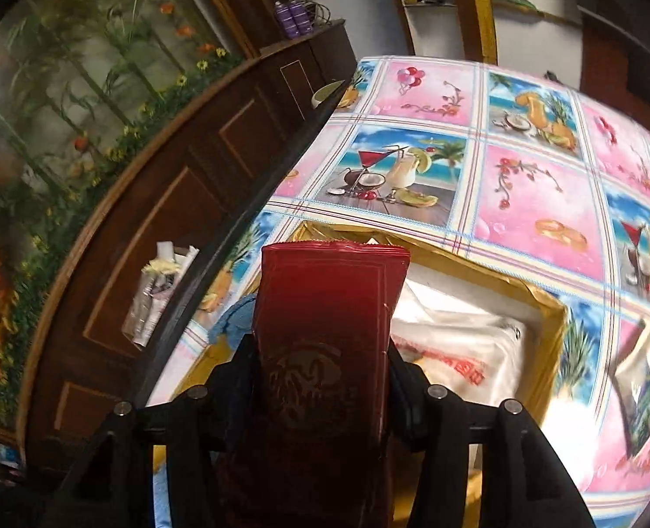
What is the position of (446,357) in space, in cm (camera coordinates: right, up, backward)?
(5.8, -4.4, -11.3)

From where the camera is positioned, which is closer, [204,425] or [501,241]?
[204,425]

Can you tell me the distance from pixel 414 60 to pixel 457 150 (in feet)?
0.647

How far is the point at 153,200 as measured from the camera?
0.719 m

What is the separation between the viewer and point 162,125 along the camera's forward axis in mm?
691

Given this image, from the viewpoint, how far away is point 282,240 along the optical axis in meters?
0.233

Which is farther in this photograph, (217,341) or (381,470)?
(217,341)

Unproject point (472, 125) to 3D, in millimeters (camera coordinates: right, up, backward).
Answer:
(162, 151, -233)

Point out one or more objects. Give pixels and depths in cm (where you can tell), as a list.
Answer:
- red foil packet [332,303]: 10.0 cm
- green-and-white packet [642,385]
- white plastic bag [459,342]: 11.5 cm

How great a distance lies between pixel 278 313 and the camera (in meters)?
0.100

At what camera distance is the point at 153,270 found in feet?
2.062

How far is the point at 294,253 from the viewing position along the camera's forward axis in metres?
0.106

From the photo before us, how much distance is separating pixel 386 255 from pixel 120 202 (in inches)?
32.84

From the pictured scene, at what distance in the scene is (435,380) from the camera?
4.31 inches

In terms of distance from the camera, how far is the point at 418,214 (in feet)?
0.667

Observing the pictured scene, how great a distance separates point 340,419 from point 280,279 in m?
0.057

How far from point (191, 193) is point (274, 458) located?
941mm

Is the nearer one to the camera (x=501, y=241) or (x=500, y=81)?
(x=501, y=241)
